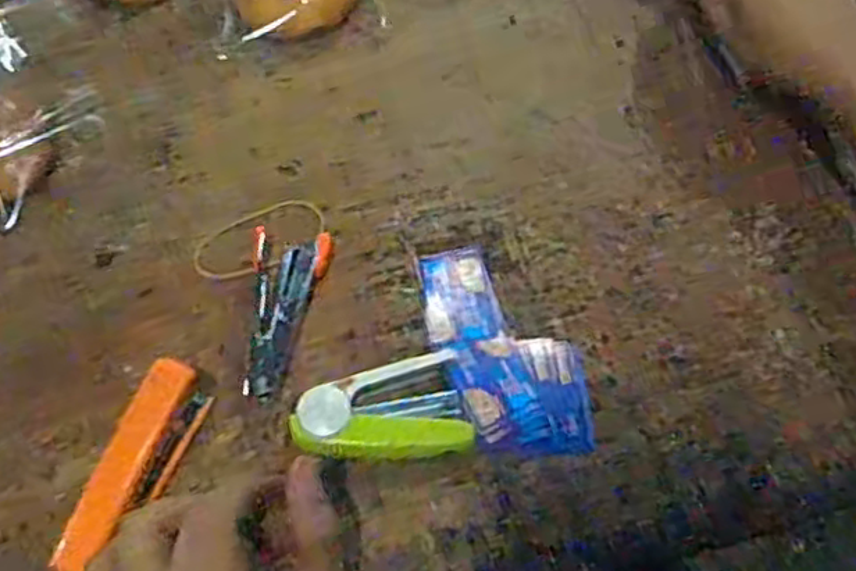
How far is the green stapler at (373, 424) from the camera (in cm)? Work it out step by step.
Edge pixels: (292, 439), (459, 398)
Real size ≈ 8.5 cm
Apparent size = √((459 − 292)² + (439 − 398)²) = 172 px
Focal length ≈ 860 px
Distance = focal length × real size ÷ apparent size = 860 × 8.5 ÷ 172 = 42.5 cm
